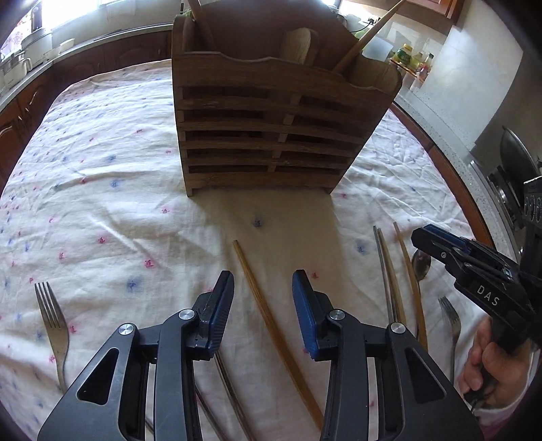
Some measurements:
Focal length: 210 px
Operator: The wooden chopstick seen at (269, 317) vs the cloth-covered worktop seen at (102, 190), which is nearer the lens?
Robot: wooden chopstick
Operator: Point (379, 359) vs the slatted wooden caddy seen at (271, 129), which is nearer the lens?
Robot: point (379, 359)
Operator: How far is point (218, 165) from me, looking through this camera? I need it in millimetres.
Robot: 145
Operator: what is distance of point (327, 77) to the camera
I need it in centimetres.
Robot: 9.6
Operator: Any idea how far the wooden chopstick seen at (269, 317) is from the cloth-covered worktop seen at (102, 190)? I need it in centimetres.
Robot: 17.9
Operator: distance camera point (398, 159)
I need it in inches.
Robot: 11.0
